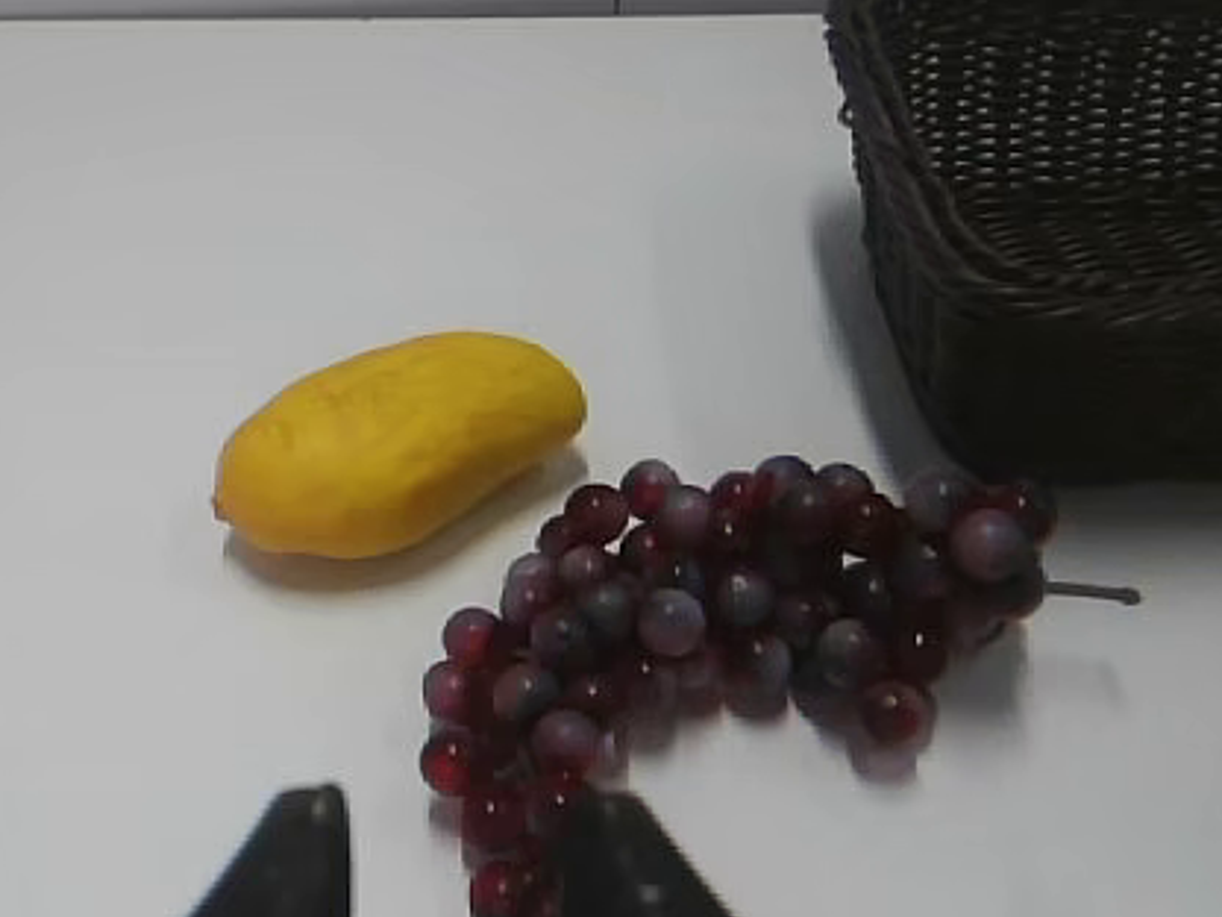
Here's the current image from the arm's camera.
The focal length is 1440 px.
From the camera's viewpoint, on which side of the yellow-tan fruit seen at column 398, row 445 is the grapes seen at column 715, row 642 located: left or right?
Answer: right
If the photo were mistakenly rotated 180 degrees and then flipped left-to-right, which side of centre would the yellow-tan fruit seen at column 398, row 445 be on, left or right?
Answer: left
